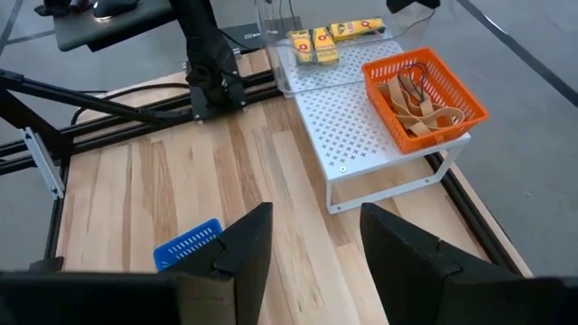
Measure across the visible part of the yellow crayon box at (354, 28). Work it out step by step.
Actual size ≈ 10.7 cm
Edges: (331, 33), (384, 24)
Size in the image = √((384 - 331)² + (33 - 24)²) = 54 px
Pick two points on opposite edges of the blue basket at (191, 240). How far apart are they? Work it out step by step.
Actual size ≈ 11.4 cm
Edges: (154, 261), (220, 226)
Size in the image = √((220 - 154)² + (261 - 226)²) = 75 px
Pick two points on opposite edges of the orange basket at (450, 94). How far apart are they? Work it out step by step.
Actual size ≈ 11.8 cm
Edges: (381, 118), (454, 75)
Size in the image = √((454 - 381)² + (118 - 75)²) = 85 px
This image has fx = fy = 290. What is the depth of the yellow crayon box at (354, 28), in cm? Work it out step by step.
Distance from the camera = focal length · actual size / size in the image = 290 · 10.7 / 54 = 57.5 cm
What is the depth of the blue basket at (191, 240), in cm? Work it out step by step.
Distance from the camera = focal length · actual size / size in the image = 290 · 11.4 / 75 = 44.1 cm
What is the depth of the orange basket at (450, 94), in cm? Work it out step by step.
Distance from the camera = focal length · actual size / size in the image = 290 · 11.8 / 85 = 40.3 cm
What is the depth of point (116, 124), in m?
0.689
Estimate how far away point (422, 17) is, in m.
0.452
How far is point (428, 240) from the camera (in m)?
0.074
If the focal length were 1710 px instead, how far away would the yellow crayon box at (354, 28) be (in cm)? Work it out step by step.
Distance from the camera = focal length · actual size / size in the image = 1710 · 10.7 / 54 = 338.8 cm
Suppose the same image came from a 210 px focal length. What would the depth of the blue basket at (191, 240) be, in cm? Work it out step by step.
Distance from the camera = focal length · actual size / size in the image = 210 · 11.4 / 75 = 31.9 cm
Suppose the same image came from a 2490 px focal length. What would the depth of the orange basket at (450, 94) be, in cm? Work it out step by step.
Distance from the camera = focal length · actual size / size in the image = 2490 · 11.8 / 85 = 345.7 cm
